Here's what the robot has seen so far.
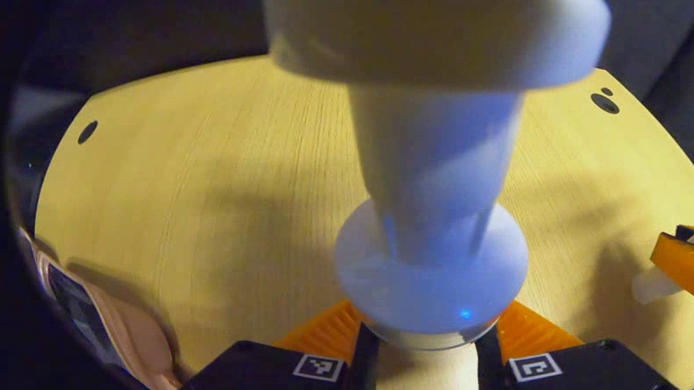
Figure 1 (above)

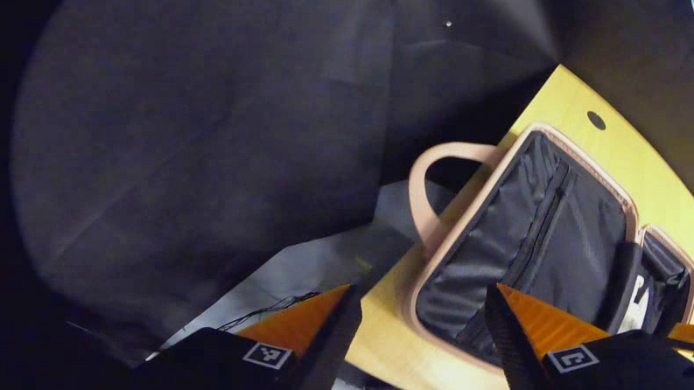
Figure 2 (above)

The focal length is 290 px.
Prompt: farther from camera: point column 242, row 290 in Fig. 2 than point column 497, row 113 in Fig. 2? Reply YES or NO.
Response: YES.

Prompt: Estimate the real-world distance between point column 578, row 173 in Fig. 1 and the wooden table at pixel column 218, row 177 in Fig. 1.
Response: About 37.2 cm.

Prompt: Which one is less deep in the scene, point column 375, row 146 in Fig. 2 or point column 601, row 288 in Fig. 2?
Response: Point column 601, row 288 in Fig. 2.

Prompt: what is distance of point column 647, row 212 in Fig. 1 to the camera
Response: About 18.1 cm.

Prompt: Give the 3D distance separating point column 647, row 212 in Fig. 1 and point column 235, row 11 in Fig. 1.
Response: About 57.5 cm.

